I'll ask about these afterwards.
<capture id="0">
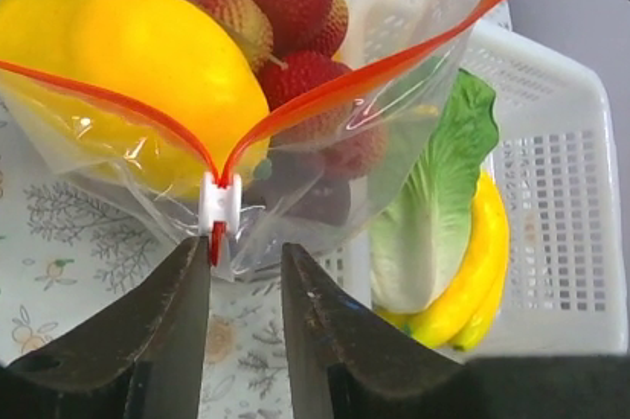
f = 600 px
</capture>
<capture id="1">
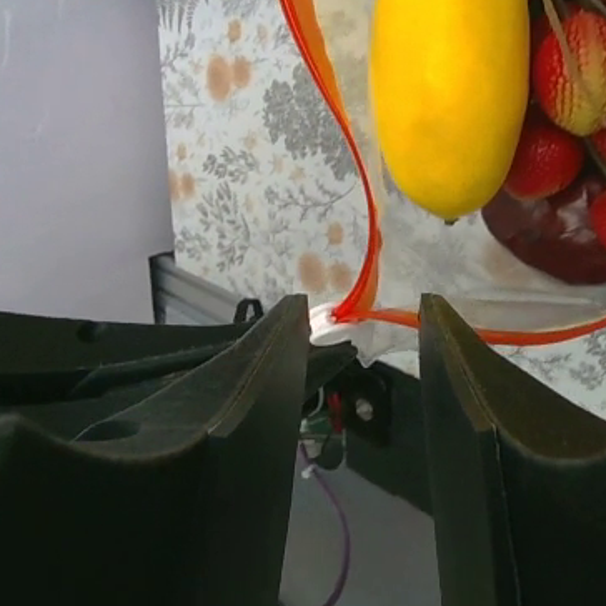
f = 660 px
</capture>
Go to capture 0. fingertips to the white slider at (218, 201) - 15 mm
